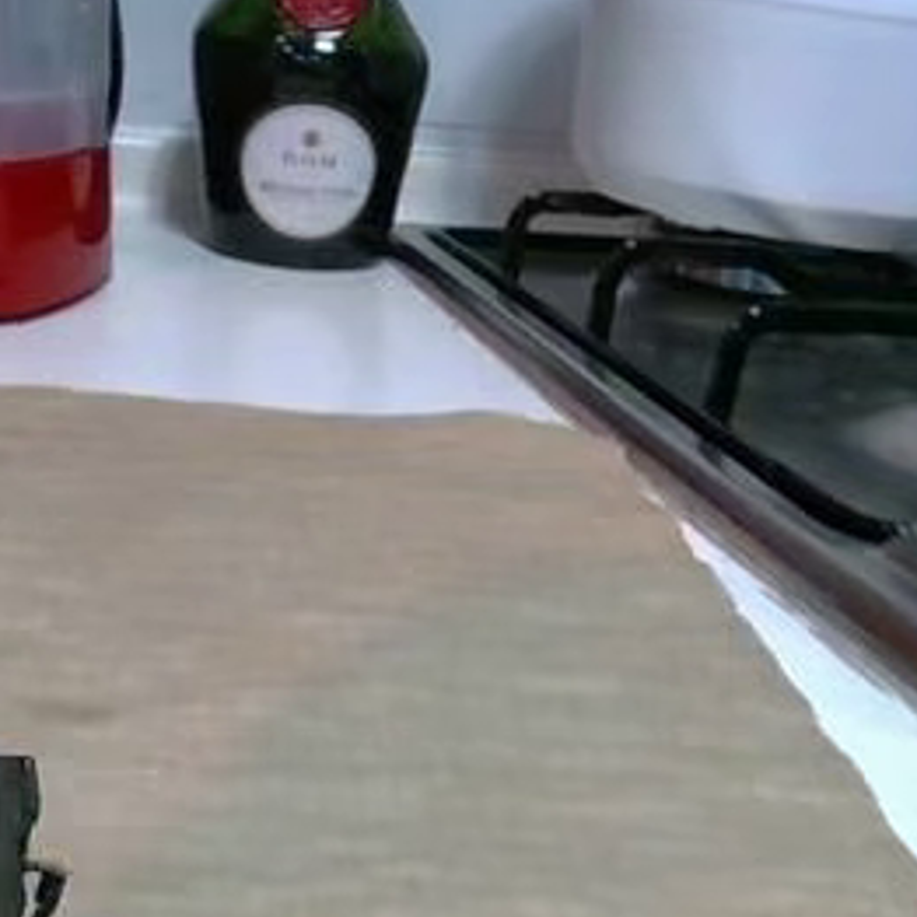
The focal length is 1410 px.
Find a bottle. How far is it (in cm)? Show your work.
Pixel: (306, 54)
Endpoints: (194, 52), (425, 52)
Span in pixels = 425 − 194 = 231 px
Real span ≈ 9.8 cm
Depth = focal length × real span ÷ span in pixels = 1410 × 9.8 ÷ 231 = 59.8 cm
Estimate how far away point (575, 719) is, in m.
0.27
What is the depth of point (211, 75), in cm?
59.9
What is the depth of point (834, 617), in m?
0.33
